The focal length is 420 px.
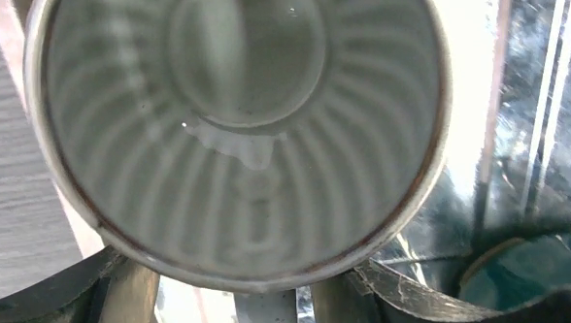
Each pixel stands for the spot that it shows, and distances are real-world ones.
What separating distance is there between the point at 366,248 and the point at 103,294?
0.057 m

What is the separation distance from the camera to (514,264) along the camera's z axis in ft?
0.614

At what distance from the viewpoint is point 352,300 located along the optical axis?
0.299ft

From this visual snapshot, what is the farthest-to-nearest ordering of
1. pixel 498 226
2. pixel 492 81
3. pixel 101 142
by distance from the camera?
pixel 498 226
pixel 492 81
pixel 101 142

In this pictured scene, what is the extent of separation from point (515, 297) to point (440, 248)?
0.034 meters

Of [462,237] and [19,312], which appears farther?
[462,237]

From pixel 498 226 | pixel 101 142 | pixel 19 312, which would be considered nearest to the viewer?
pixel 19 312

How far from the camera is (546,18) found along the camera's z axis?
159mm

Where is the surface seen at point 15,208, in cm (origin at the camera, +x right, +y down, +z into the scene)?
(-11.8, 2.0, 17.0)

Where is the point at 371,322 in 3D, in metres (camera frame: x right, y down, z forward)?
(0.016, 0.030, 0.078)

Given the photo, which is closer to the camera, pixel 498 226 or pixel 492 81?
pixel 492 81

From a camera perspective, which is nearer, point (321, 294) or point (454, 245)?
point (321, 294)

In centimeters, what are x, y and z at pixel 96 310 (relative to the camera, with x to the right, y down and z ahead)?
(-3.7, 3.0, 7.8)

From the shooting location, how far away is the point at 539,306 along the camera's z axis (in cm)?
4.1

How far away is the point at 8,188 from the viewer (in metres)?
0.166

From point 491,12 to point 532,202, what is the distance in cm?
8.5

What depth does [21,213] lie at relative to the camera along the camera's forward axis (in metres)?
0.171

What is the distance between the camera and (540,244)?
0.188 meters

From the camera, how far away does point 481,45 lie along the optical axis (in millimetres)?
161

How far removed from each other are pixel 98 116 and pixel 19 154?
75 mm

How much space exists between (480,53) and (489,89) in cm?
1.5

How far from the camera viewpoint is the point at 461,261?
7.92 inches

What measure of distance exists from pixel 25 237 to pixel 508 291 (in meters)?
0.210
